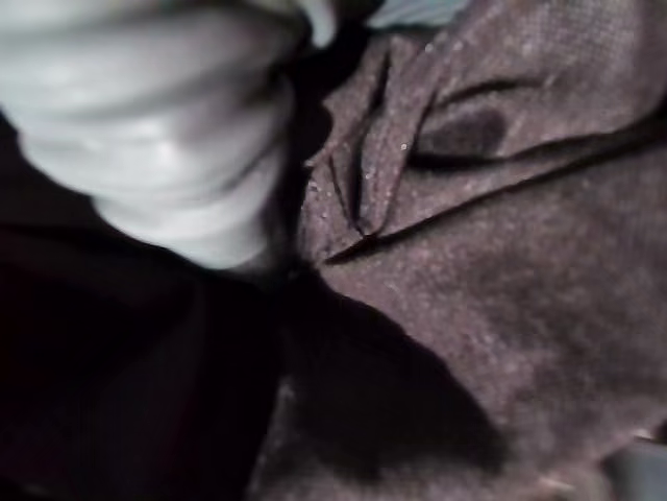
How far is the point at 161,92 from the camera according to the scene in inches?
2.10

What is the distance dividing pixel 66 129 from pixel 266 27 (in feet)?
0.130

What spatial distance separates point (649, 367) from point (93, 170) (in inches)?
4.77

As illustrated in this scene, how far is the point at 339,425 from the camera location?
6.6cm

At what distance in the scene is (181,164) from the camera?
6.2 centimetres

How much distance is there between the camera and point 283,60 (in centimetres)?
6.6

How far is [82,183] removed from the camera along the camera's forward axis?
0.207 ft

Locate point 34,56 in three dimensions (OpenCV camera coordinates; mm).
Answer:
(-41, -31, 47)

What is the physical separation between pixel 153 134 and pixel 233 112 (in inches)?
0.58

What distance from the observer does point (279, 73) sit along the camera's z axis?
70 mm

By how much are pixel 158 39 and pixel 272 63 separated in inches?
0.84

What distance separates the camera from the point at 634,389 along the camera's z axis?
2.84 inches

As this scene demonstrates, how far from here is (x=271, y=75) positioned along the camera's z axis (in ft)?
0.225

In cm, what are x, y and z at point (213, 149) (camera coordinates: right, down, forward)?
(-2.0, -2.2, 6.2)

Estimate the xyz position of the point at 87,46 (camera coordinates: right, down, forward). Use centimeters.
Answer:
(-3.4, -3.2, 4.8)

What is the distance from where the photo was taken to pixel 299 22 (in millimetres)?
61
